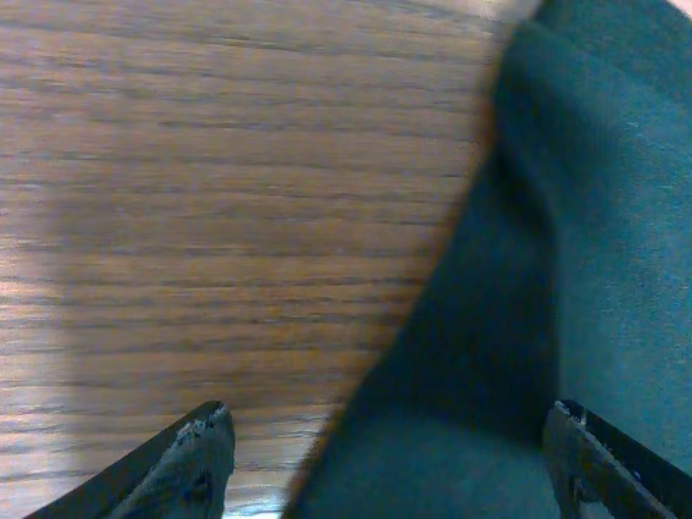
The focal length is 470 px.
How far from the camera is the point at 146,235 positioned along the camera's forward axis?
98 millimetres

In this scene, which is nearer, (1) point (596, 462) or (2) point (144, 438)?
(1) point (596, 462)

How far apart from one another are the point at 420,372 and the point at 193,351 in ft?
0.153

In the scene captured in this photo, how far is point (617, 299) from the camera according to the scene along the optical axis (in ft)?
0.307

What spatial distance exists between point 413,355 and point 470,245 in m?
0.026

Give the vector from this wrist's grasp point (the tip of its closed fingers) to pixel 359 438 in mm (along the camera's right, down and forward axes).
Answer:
(-5, 4, 5)

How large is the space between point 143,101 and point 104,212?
0.023m

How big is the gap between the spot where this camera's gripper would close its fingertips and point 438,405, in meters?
0.012

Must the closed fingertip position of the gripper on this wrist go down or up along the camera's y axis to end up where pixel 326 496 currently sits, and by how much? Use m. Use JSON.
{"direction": "down", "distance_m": 0.018}

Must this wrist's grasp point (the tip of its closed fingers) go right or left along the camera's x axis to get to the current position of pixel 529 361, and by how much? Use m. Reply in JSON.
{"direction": "right", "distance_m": 0.030}

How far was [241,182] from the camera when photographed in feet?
0.324

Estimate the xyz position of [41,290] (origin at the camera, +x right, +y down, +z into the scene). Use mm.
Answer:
(-59, 6, 96)

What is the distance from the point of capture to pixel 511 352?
95mm

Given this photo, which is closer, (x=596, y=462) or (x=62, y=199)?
(x=596, y=462)

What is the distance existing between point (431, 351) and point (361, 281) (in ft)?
0.069

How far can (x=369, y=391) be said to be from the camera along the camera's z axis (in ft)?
0.330

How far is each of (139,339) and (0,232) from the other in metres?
0.032

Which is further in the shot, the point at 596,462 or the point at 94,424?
the point at 94,424

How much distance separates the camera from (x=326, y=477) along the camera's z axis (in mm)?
102

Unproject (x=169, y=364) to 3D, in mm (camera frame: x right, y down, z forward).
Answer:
(-36, 21, 99)

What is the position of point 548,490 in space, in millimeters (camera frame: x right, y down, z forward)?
(45, 51, 98)

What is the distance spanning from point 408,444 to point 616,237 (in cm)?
6.1

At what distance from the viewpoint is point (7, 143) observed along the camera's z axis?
95 millimetres

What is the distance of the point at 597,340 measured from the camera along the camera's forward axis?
0.309ft

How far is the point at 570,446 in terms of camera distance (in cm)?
8.2
